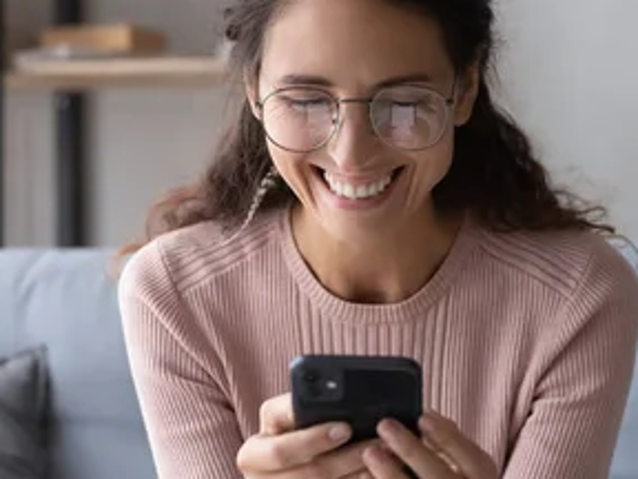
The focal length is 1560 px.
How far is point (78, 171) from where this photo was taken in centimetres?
293

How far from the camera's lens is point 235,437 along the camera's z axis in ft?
3.91

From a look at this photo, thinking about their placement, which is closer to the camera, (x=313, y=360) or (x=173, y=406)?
(x=313, y=360)

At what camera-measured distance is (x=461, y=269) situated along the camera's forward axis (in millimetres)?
1211

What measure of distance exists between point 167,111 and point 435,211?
1.71m

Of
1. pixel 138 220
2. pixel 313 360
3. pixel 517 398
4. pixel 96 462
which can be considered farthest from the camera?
pixel 138 220

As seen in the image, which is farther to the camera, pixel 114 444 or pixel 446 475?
pixel 114 444

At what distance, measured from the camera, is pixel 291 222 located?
4.15ft

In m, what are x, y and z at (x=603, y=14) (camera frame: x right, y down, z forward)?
(0.50, -0.40, 2.76)

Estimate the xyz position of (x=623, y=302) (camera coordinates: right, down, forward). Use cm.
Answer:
(23, 5, 120)

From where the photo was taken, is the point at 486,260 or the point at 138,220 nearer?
the point at 486,260

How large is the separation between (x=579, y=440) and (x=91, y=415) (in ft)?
2.42

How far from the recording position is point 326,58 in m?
1.05

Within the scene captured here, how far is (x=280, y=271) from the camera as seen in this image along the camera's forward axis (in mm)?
1228

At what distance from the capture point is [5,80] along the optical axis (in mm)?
2682

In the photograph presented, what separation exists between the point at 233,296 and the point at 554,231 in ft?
0.85

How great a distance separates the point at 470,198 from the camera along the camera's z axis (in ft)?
4.15

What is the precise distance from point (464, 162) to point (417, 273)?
11cm

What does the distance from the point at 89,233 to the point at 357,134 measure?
1948mm

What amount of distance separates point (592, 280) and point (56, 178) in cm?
189

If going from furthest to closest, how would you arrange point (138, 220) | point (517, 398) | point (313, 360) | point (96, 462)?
point (138, 220), point (96, 462), point (517, 398), point (313, 360)

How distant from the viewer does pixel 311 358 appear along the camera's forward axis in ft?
3.12

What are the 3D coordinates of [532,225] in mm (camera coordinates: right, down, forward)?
(170, -11, 1238)
